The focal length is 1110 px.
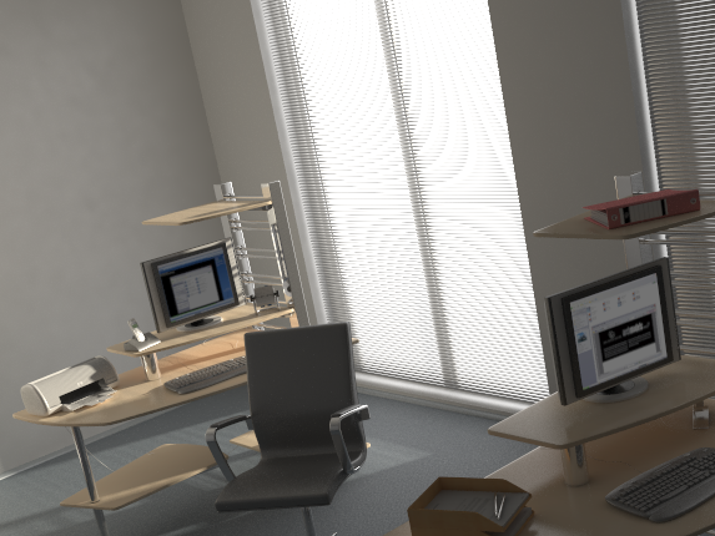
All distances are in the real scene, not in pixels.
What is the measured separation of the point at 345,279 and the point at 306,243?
14.8 inches

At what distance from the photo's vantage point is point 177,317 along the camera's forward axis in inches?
228

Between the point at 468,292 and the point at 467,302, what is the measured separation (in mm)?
65

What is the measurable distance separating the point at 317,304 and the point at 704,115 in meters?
3.29

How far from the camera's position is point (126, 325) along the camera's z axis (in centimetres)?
739

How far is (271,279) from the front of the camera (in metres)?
7.65

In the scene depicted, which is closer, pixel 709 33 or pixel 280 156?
pixel 709 33

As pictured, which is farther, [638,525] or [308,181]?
[308,181]

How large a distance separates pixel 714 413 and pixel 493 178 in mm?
2302

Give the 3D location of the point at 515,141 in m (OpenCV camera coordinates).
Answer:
(0.80, -0.63, 5.53)

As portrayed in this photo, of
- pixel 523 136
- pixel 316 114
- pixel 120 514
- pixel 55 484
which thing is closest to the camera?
pixel 523 136

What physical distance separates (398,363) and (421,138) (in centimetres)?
152

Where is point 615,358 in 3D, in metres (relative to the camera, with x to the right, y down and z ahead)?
(0.87, 0.30, 3.67)

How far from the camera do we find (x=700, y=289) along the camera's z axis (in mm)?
4980

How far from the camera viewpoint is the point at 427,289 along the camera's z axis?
652 centimetres

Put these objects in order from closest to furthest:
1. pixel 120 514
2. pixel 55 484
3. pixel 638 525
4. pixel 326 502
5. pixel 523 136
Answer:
pixel 638 525 < pixel 326 502 < pixel 523 136 < pixel 120 514 < pixel 55 484

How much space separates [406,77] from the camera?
241 inches

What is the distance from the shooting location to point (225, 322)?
19.4 ft

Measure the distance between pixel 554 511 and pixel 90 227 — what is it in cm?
462

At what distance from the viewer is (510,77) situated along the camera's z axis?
5.44 metres

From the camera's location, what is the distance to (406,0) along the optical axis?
241 inches

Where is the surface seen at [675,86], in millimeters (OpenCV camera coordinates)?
(1396, -797, 4797)

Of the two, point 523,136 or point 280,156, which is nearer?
point 523,136
